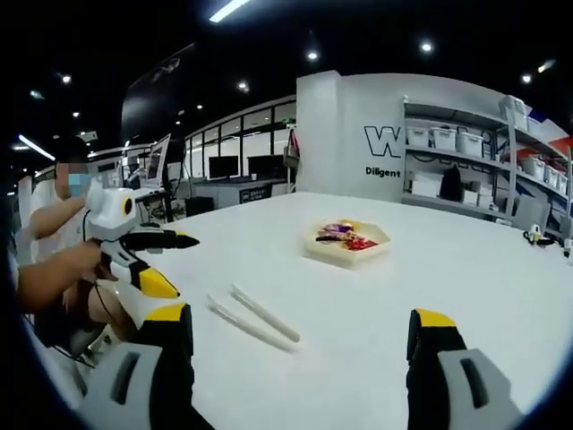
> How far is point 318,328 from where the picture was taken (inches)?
~8.0in
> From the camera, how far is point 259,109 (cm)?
~358.1cm
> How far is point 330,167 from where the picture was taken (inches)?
~100.1in
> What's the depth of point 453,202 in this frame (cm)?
~154.4cm
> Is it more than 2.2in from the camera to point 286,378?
yep
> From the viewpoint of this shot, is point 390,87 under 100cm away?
nope
